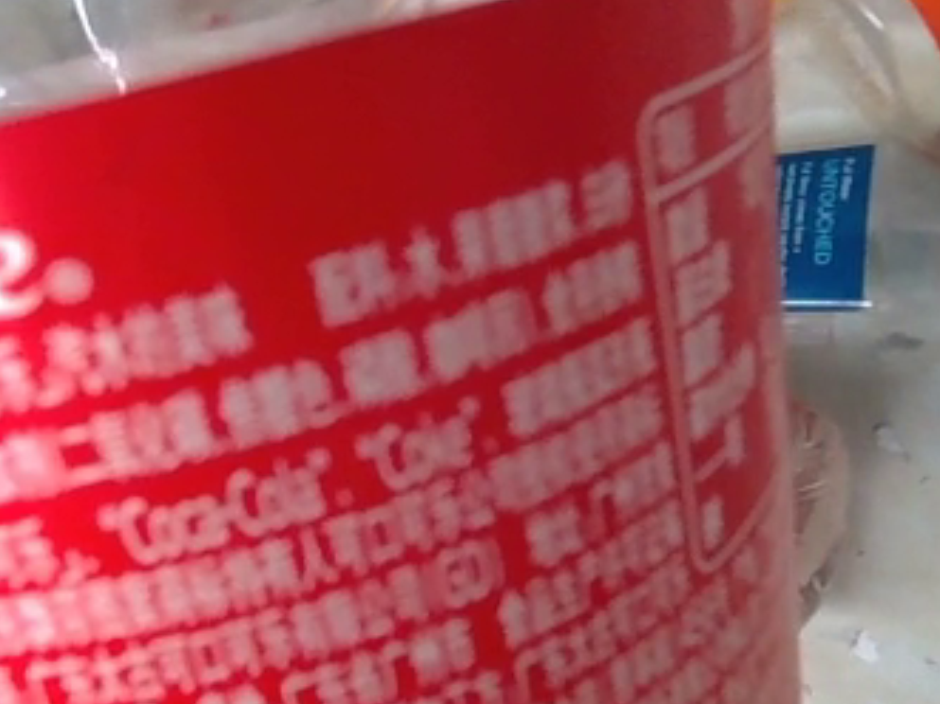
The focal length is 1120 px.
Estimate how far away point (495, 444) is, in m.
0.047
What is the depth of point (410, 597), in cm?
4.7
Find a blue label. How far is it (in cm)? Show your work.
Position in the image: (824, 185)
Endpoints: (827, 151), (827, 308)
Apparent size = 308 − 151 = 157 px
Real size ≈ 3.8 cm
Depth = focal length × real size / apparent size = 1120 × 3.8 / 157 = 27.1 cm
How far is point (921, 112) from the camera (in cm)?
27.1
